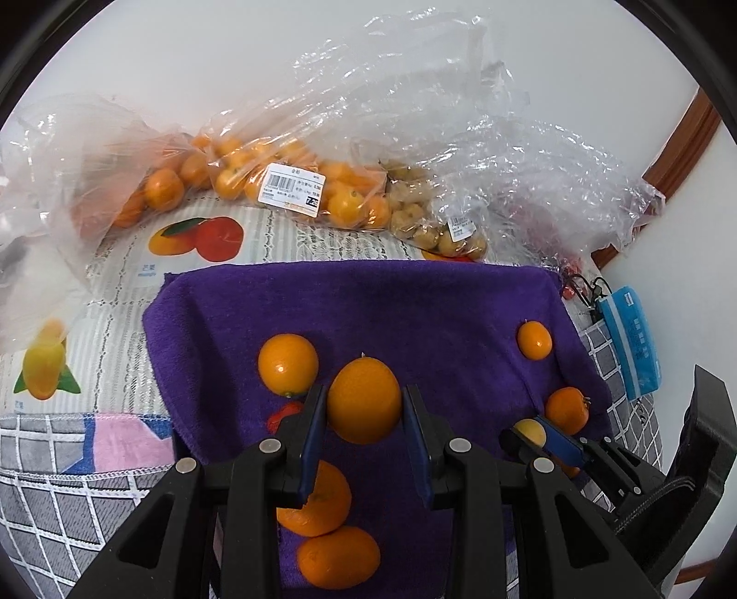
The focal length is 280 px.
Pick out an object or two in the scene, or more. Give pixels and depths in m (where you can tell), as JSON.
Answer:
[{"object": "small red fruit", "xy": [274, 421]}, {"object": "orange", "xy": [364, 400], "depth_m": 0.103}]

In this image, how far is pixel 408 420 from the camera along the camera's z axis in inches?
3.81

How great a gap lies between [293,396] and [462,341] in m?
0.138

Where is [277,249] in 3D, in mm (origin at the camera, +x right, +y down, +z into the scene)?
(-69, -56, 215)

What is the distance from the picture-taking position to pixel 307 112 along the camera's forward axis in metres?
0.188

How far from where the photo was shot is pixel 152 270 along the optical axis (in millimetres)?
170

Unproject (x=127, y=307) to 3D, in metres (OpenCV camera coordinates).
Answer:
(-0.172, -0.010, 0.152)

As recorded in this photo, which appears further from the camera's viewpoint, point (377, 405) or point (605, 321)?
point (605, 321)

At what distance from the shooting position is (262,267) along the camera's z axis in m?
0.159

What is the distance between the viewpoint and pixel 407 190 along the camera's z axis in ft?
0.805

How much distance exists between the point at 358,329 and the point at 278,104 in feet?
0.657

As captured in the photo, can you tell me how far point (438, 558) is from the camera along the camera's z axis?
130mm

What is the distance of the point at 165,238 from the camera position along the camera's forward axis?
18.6 centimetres

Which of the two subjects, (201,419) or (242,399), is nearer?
(201,419)

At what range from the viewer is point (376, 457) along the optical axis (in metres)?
0.156

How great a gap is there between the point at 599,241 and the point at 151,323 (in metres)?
0.579

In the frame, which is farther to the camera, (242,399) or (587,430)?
(587,430)

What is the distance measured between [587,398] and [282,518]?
246mm
